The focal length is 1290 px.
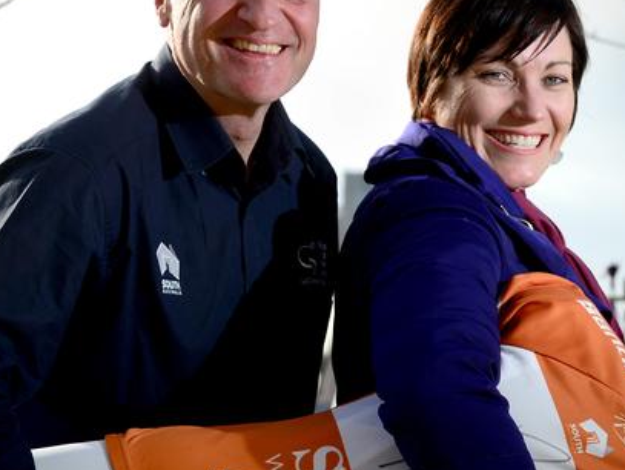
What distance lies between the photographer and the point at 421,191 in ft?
6.17

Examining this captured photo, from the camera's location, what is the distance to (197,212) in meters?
2.15

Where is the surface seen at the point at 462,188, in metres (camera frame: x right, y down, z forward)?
(0.22, -0.07, 1.91)

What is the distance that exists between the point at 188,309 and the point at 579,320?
633 millimetres

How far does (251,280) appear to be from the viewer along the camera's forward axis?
219 centimetres

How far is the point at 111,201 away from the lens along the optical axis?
2002 millimetres

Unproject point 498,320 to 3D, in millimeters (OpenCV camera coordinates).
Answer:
(256, 117, 1780)

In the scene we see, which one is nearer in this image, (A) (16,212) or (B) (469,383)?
(B) (469,383)

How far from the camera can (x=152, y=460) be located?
177 centimetres

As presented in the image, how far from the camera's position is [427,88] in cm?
222

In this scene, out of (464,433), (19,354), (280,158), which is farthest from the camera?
(280,158)

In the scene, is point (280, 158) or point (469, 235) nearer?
point (469, 235)

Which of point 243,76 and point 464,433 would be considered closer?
point 464,433

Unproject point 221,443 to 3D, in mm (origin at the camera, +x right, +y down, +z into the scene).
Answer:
(-126, 288, 1791)

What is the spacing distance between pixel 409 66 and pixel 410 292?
0.72 meters

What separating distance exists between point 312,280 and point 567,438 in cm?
68

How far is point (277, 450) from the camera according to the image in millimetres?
1789

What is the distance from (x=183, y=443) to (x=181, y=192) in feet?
1.63

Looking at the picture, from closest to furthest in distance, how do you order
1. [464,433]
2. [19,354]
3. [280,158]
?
[464,433], [19,354], [280,158]

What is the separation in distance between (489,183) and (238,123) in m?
0.50

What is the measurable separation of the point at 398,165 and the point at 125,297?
0.48 metres

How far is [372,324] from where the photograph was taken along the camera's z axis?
171cm

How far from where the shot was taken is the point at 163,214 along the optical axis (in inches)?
82.2
